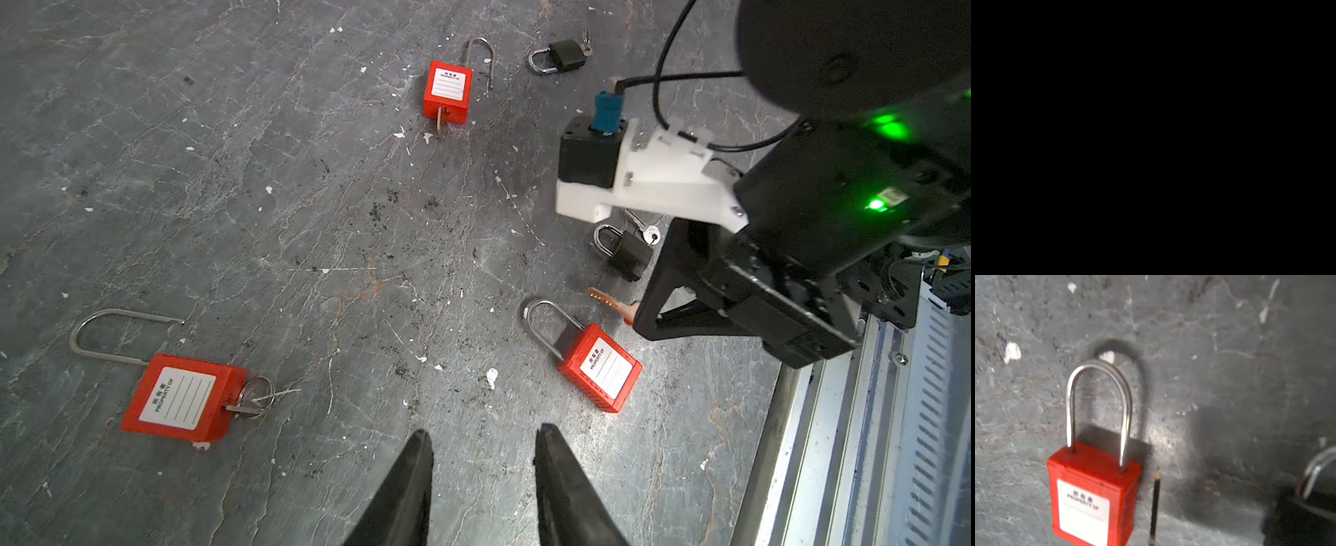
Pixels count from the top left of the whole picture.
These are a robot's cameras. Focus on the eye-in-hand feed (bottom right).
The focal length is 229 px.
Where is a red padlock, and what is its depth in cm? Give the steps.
Pixel: (1094, 498)
Endpoints: (1055, 452), (1141, 466)
Size in pixels = sqrt((1141 - 1055)^2 + (466 - 452)^2) = 87 px
Physical size ≈ 3.9 cm
Depth = focal length * physical size / size in pixels = 229 * 3.9 / 87 = 10.3 cm
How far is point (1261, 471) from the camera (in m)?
0.089
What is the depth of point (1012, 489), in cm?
15.5
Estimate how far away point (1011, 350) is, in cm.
11.0
